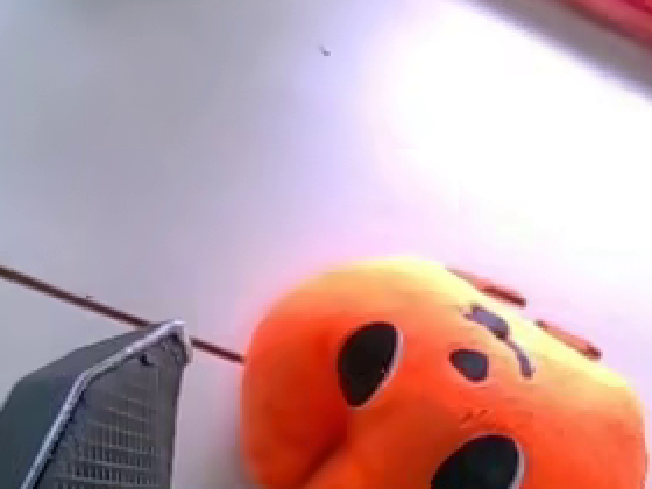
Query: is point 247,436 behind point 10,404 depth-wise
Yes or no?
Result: Yes
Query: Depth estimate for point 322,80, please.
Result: 300 millimeters
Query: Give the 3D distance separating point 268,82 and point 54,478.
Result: 232 millimeters
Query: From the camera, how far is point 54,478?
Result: 71 millimeters
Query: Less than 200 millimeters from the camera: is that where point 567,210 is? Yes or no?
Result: No
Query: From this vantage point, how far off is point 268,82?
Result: 293 millimeters
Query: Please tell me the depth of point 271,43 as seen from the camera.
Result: 306 millimeters
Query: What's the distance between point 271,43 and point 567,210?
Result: 111 millimeters
